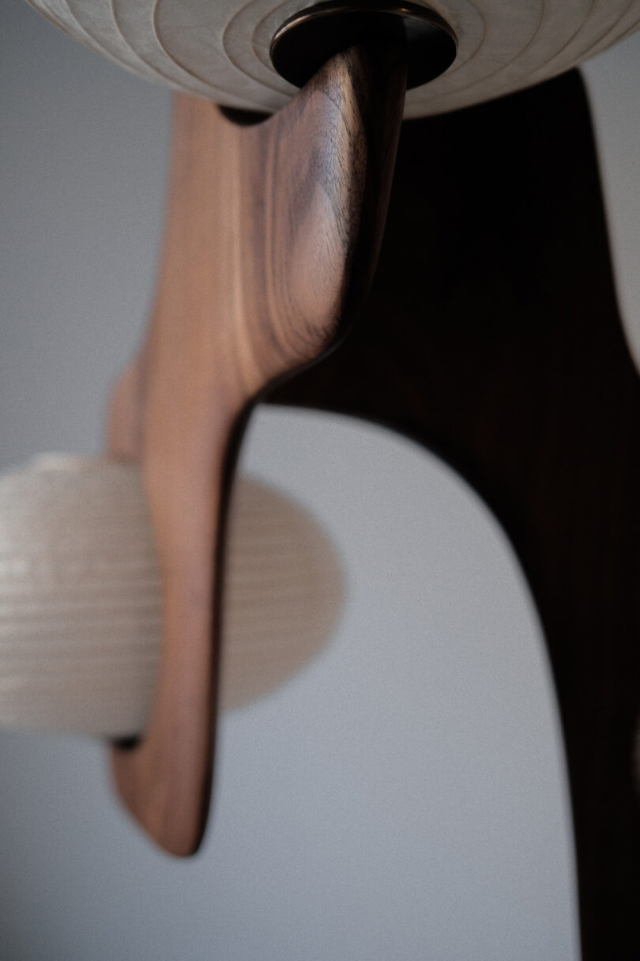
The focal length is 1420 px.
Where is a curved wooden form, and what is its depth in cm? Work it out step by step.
Position in the image: (235, 344)
Edge pixels: (131, 811), (339, 56)
Size in pixels = √((339 - 131)² + (811 - 56)²) = 783 px
Actual size ≈ 38.0 cm
Depth = focal length · actual size / size in pixels = 1420 · 38.0 / 783 = 68.9 cm
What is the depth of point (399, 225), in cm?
70.3
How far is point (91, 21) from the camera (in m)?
0.504
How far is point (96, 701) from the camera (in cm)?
83.9
